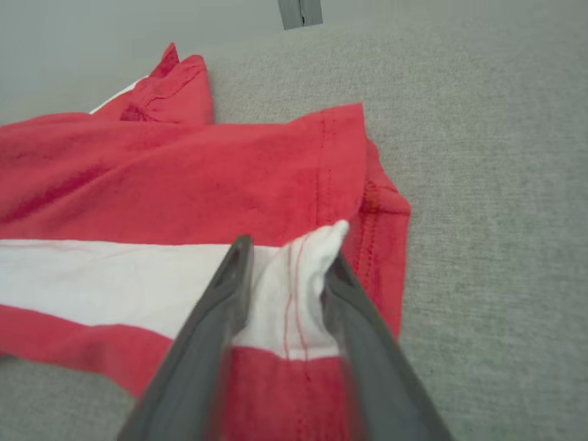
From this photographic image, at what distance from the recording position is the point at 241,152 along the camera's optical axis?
0.140m

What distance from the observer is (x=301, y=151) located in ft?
0.453

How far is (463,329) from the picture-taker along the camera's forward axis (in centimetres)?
9.6

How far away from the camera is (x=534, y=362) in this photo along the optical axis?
0.088 m

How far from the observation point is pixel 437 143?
143 mm

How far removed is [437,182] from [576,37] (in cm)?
14.9

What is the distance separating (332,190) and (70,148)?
0.493 ft

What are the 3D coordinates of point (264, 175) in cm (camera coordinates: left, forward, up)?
(1.3, 13.6, 2.0)

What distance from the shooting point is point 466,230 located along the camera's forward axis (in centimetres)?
11.4

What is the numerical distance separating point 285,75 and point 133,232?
0.152 meters

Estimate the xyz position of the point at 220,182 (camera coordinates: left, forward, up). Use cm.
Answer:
(3.4, 13.7, 1.7)

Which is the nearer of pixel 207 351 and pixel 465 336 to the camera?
pixel 207 351

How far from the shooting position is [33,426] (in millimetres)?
107

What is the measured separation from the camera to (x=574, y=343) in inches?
3.47

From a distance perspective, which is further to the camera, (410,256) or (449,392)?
(410,256)

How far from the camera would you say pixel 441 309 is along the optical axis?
10.1 cm

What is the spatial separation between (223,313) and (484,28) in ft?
0.808

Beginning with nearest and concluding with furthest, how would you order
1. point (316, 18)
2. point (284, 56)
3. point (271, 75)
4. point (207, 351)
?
point (207, 351), point (271, 75), point (284, 56), point (316, 18)

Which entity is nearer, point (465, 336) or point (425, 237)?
point (465, 336)

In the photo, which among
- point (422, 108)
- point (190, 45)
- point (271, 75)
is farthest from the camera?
point (190, 45)

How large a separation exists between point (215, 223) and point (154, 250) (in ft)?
0.100

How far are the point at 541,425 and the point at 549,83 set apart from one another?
0.515ft

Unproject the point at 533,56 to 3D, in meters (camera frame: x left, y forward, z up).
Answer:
(-0.134, 0.173, 0.092)
